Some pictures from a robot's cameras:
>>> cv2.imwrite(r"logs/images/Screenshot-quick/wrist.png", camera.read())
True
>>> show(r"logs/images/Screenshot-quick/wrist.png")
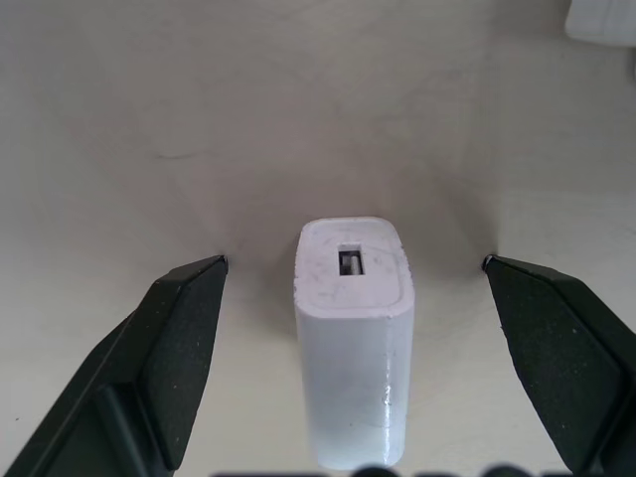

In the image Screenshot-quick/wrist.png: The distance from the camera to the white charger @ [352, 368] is 80 millimetres.
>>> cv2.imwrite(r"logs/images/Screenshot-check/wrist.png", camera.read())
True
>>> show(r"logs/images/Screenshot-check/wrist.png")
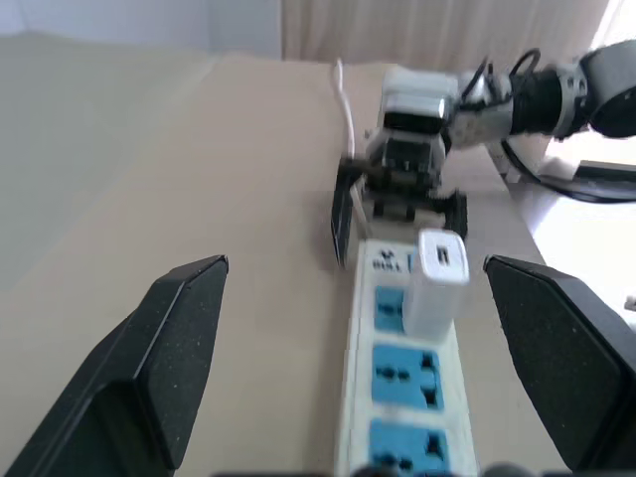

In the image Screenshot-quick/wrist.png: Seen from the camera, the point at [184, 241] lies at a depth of 101 millimetres.
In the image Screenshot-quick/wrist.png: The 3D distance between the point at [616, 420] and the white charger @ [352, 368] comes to 44 millimetres.
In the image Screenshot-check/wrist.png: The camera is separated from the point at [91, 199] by 340 millimetres.
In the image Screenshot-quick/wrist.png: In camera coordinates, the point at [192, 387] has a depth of 78 millimetres.
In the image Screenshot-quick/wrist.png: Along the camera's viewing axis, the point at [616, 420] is 60 millimetres out.
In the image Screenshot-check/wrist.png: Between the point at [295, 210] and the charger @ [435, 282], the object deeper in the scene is the point at [295, 210].
